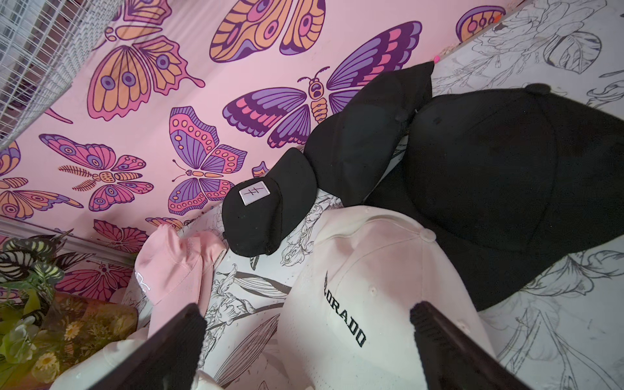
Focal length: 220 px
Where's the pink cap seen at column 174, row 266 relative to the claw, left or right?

left

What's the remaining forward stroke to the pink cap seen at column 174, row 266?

0.242 m

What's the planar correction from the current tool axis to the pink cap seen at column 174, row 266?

0.248 m left, then 0.210 m down

